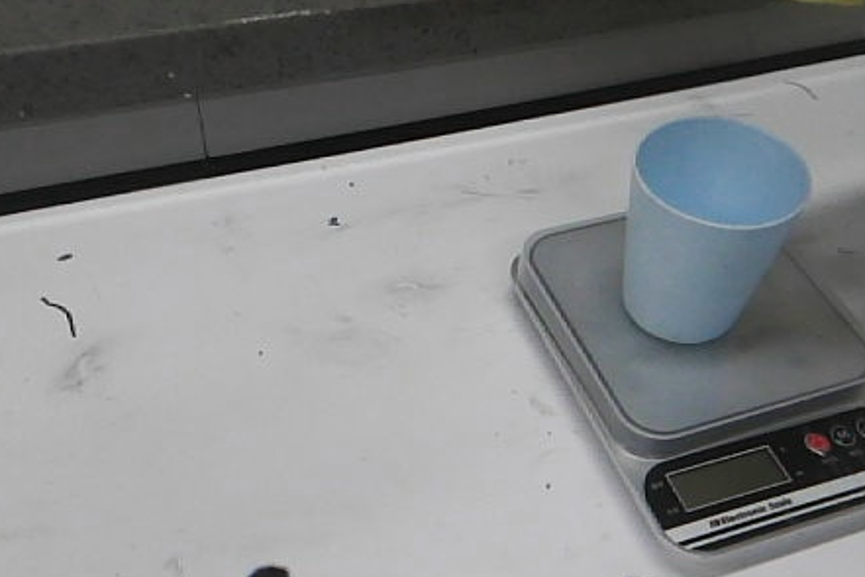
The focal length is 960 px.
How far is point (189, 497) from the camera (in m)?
0.435
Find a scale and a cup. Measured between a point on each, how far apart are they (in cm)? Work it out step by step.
Scale: pixel (758, 442), depth ~ 44.6 cm
Cup: pixel (718, 187), depth ~ 44.5 cm
Gap across the image ~ 11.9 cm
Depth gap = 44.6 - 44.5 = 0.1 cm
Total distance = sqrt(gap across the image**2 + depth gap**2) = sqrt(11.9**2 + 0.1**2) = 11.9 cm
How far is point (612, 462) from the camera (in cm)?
46.2
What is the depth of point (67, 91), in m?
0.503
